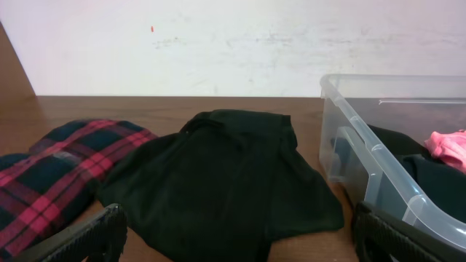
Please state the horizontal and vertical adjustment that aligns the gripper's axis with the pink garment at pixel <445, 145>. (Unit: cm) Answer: The gripper should go 26.3 cm right and 7.2 cm down.
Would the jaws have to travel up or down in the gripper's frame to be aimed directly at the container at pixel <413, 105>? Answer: In the gripper's frame, the vertical direction toward the container at pixel <413, 105> is down.
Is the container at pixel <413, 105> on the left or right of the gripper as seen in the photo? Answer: Going by the photo, right.
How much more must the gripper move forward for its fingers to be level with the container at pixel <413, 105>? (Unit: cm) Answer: That'd be 27.1 cm.
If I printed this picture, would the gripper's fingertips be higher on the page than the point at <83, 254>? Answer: Yes.
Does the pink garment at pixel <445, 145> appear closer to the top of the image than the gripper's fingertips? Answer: Yes.
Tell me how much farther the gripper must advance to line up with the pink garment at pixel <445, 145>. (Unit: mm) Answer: 184 mm forward.
